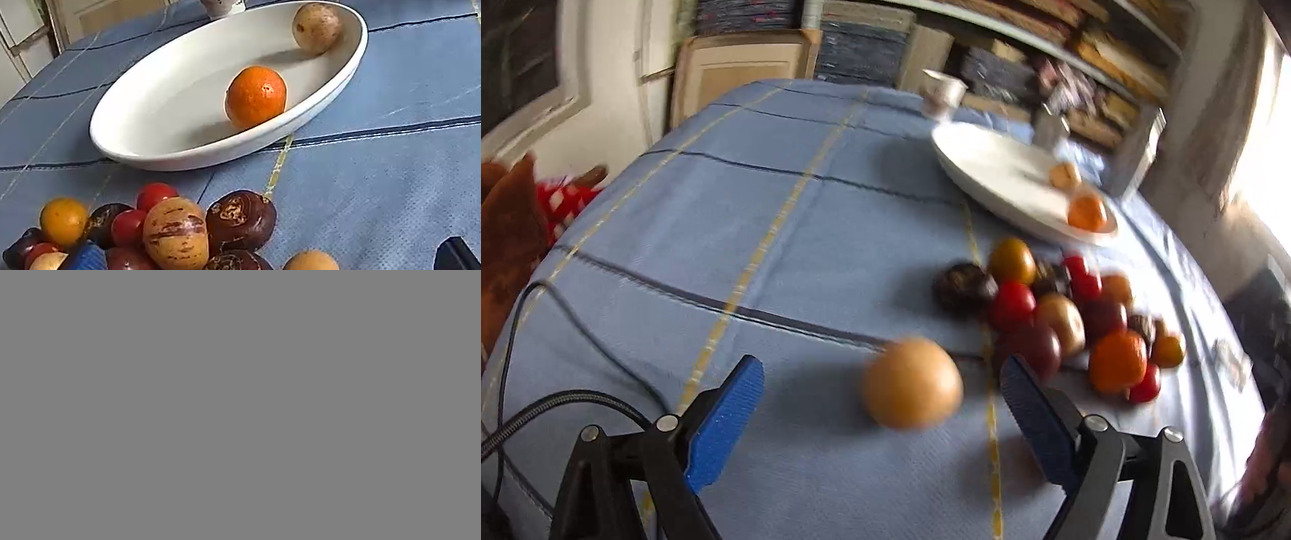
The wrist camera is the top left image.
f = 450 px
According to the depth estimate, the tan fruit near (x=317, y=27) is 37.8 cm from the camera.
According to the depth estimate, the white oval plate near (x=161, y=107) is 42.7 cm from the camera.
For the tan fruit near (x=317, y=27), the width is 4.4 cm.
